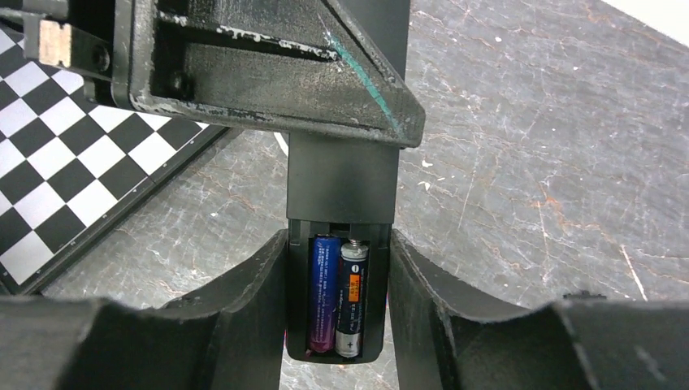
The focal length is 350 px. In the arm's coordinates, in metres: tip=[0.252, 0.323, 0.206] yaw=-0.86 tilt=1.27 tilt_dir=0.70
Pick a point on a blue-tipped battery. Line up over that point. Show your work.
Blue-tipped battery: pixel (326, 244)
Where the gripper would land: (339, 235)
Offset right in the picture ~ -0.005 m
Offset up in the picture ~ -0.010 m
Picture right, in the arm's axes = (cos(yaw), sin(yaw)) = (cos(-0.86), sin(-0.86)) = (0.652, -0.758)
Picture up, in the arm's axes = (-sin(yaw), cos(yaw)) = (0.758, 0.652)
Move = offset right * picture right + offset up * picture up = -0.005 * (0.652, -0.758) + (-0.010) * (0.758, 0.652) = (-0.011, -0.003) m
New position = tip + move = (0.252, 0.323) + (-0.011, -0.003) = (0.241, 0.320) m
Length of the move = sqrt((-0.011)**2 + (-0.003)**2) = 0.011 m
Lined up to begin with (within 0.02 m)? 0.011 < 0.02, so yes
